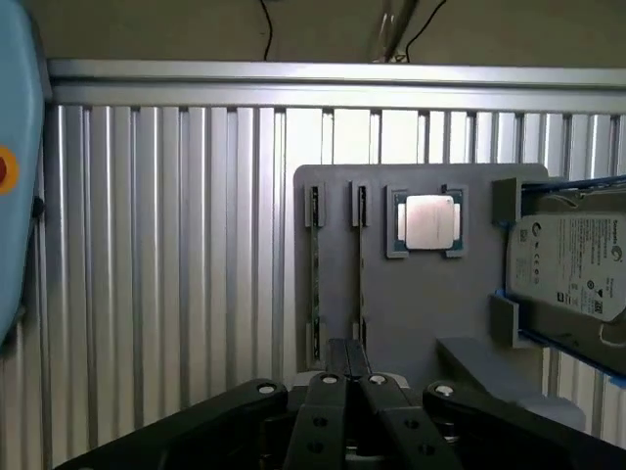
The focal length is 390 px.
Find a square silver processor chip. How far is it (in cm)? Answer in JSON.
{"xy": [431, 227], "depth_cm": 30.0}
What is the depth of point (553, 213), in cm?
25.1
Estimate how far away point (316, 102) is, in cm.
31.8
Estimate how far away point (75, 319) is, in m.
0.33
